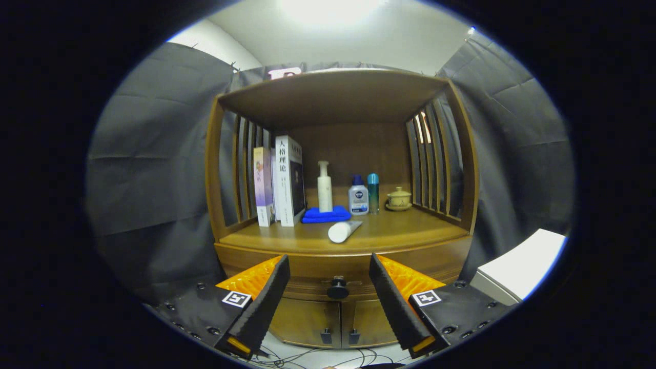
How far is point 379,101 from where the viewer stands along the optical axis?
0.396 meters

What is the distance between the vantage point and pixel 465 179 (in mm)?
266

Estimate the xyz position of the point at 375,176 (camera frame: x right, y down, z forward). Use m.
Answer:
(0.134, -0.052, 0.505)

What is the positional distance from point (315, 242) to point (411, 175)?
0.461 metres

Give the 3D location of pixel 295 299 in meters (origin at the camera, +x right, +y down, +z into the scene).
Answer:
(-0.073, 0.249, 0.264)

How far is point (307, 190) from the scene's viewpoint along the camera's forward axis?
61.4cm

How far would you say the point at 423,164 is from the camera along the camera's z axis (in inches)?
19.00

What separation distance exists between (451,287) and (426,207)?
47.5cm

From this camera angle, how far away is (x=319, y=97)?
0.367 metres

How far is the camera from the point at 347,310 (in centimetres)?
25.6

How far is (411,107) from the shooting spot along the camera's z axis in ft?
1.372

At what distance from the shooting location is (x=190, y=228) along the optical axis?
0.608m

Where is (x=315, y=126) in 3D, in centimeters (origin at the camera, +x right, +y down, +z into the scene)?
(-6.4, -28.9, 60.5)

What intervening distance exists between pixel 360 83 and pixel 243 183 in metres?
0.423

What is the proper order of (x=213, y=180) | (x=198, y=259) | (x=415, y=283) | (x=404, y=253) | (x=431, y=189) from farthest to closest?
(x=198, y=259)
(x=431, y=189)
(x=213, y=180)
(x=404, y=253)
(x=415, y=283)

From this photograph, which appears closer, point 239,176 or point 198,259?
point 239,176

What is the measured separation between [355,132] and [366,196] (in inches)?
11.37

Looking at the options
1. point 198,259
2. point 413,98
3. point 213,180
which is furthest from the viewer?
point 198,259

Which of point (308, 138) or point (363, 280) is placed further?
point (308, 138)

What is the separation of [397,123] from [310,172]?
0.410 metres

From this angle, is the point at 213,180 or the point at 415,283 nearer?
the point at 415,283

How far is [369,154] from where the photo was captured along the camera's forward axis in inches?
23.70

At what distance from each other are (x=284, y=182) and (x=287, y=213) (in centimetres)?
9.3
